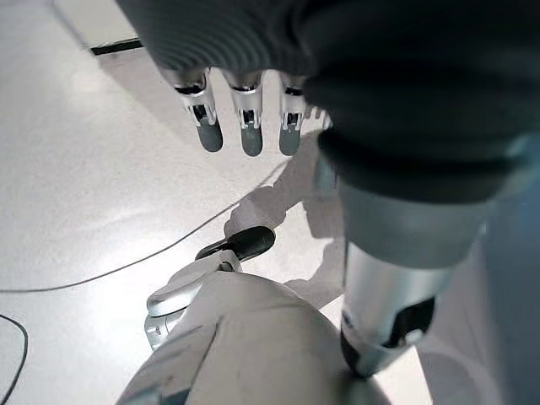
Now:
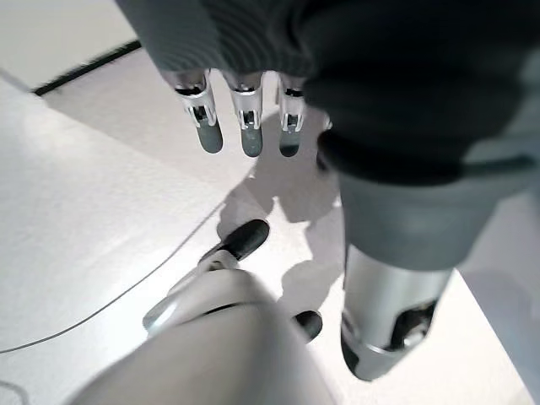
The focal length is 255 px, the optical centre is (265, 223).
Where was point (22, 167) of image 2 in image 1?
[60, 118]
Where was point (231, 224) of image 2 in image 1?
[238, 225]
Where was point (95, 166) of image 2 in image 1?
[128, 136]
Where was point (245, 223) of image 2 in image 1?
[252, 227]
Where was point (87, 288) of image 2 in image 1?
[88, 248]
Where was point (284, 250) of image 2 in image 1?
[284, 263]
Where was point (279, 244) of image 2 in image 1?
[281, 255]
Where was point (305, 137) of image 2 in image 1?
hidden
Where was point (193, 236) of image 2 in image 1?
[201, 226]
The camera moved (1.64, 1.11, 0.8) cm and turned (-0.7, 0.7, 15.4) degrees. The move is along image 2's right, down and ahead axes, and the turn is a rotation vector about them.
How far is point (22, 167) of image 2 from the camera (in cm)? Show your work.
In image 1: (60, 118)
Lens distortion: small
With the camera's turn undone = (60, 118) rotated by (0.7, -0.7, -15.4) degrees = (33, 173)
Disparity in x = 33 − 22 = 11 px
Pixels from centre = 33 − 265 = -232 px
Depth = (focal length × move right − pixels from centre × move ahead) ÷ disparity = (255 × 1.64 − (-232) × 0.8) ÷ 11 = (418.2 − (-185.6)) ÷ 11 = 603.8 ÷ 11 = 54.9 cm
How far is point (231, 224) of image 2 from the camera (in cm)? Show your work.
In image 1: (238, 225)
Lens distortion: small
With the camera's turn undone = (238, 225) rotated by (0.7, -0.7, -15.4) degrees = (236, 229)
Disparity in x = 236 − 231 = 5 px, too small to triangulate
Depth by eye ≈ 62.8 cm
